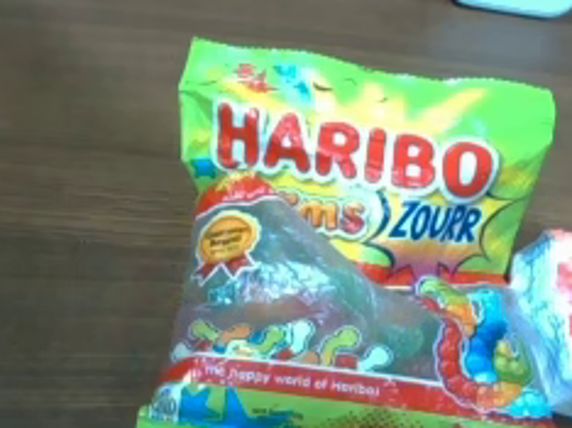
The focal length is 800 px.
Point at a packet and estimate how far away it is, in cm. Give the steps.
Pixel: (402, 157)
Opposite edges: (181, 144), (529, 193)
Span in the image = √((529 - 181)² + (193 - 144)²) = 351 px
True span ≈ 13.3 cm
Distance = focal length · true span / span in the image = 800 · 13.3 / 351 = 30.3 cm
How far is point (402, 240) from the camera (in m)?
0.29
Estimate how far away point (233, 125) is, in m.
0.30
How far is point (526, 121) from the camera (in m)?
0.29
